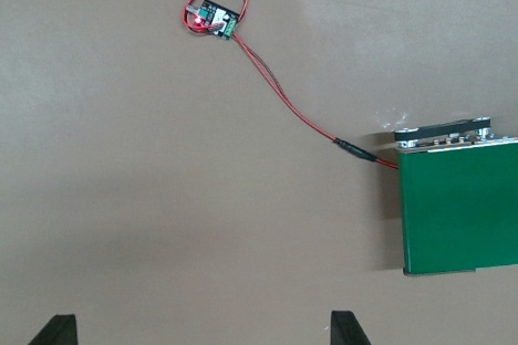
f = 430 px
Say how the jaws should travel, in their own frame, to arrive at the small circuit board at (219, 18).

left: 0.3 in / up: 8.2 in / forward: 15.4 in

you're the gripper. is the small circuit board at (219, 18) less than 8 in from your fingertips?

no

